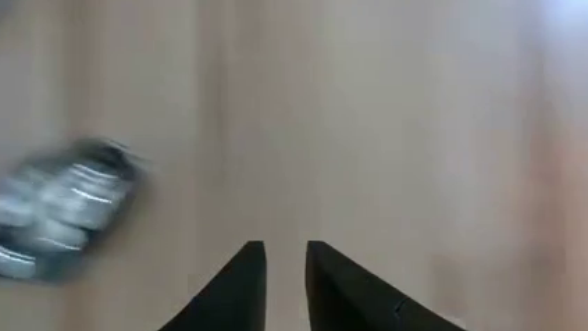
- the silver bowl seen at column 57, row 212 left/right from fingers: Left by 6 centimeters
- remaining end effector advance to the silver bowl seen at column 57, row 212: 1 centimeter
